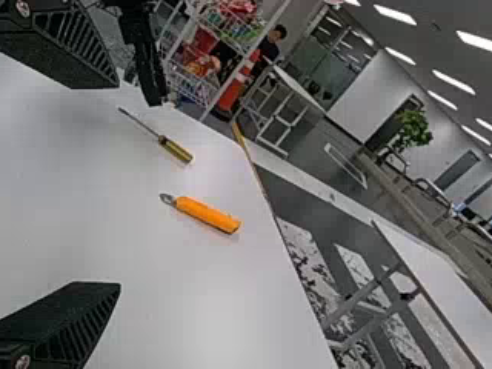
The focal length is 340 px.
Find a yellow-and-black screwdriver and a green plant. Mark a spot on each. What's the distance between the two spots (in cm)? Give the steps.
Yellow-and-black screwdriver: at (177, 151), depth: about 69.1 cm
Green plant: at (415, 136), depth: about 704.9 cm
Difference across the image: about 390.0 cm
Depth difference = 704.9 - 69.1 = 635.8 cm
Total distance = sqrt(difference across the image^2 + depth difference^2) = sqrt(390.0^2 + 635.8^2) = 745.9 cm
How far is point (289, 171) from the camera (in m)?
3.756
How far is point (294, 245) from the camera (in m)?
2.452
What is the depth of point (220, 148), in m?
0.889
